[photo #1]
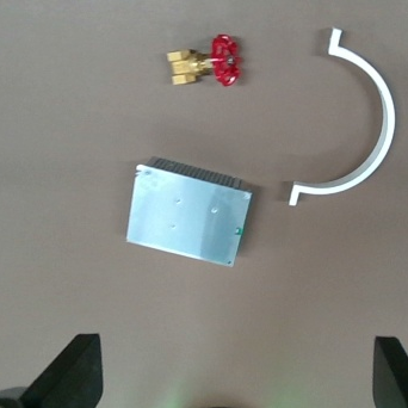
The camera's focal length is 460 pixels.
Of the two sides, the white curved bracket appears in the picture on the right.
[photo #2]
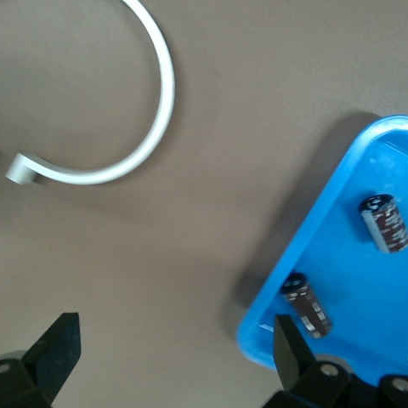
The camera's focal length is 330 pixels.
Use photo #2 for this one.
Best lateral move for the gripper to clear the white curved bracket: right.
